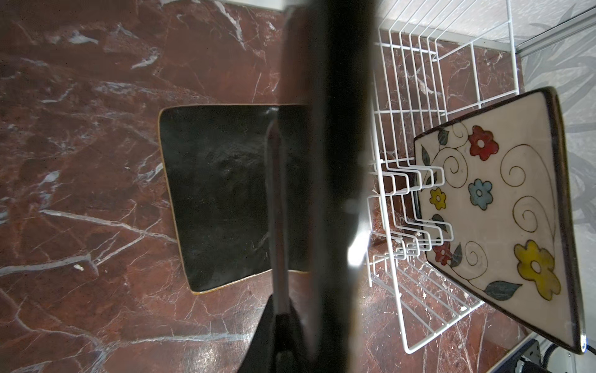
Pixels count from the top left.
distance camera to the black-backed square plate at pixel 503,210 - 9.1 inches
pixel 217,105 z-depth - 10.5 inches
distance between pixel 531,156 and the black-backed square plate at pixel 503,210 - 2.5 inches
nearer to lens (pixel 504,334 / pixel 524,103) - pixel 524,103
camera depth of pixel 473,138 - 10.0 inches
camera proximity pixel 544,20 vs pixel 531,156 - pixel 531,156
